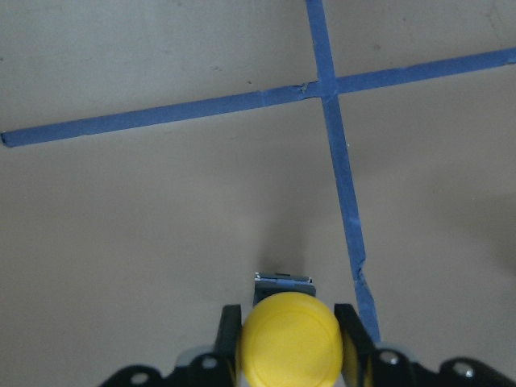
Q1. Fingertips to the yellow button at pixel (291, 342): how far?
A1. about 15 mm

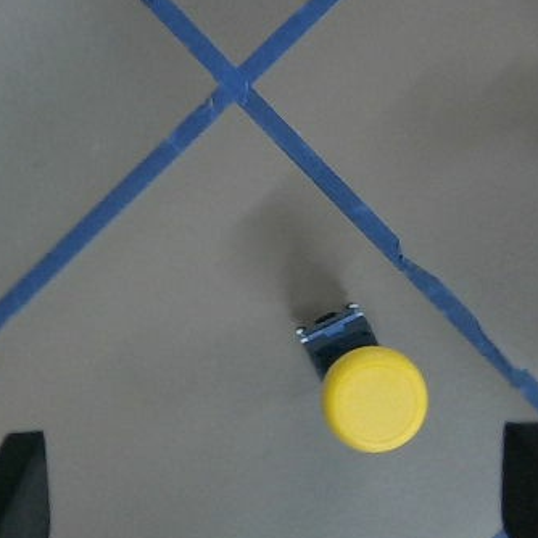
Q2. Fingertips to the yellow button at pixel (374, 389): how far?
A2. about 130 mm

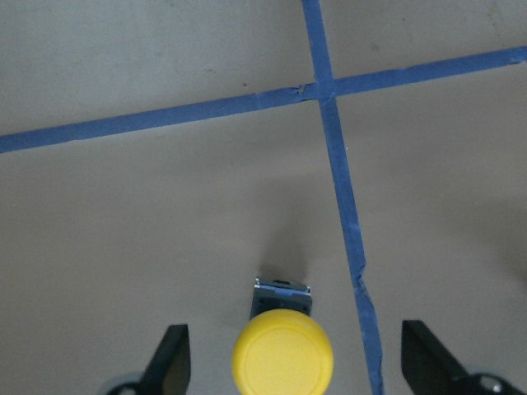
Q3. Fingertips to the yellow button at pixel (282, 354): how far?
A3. about 11 mm

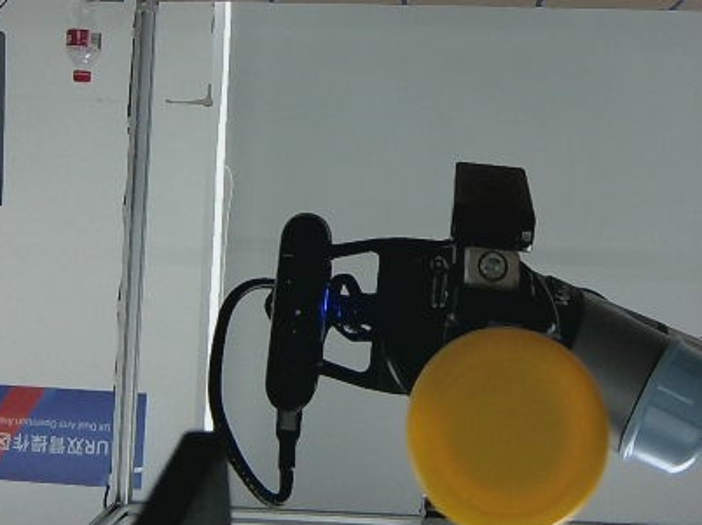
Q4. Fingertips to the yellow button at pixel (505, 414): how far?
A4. about 13 mm

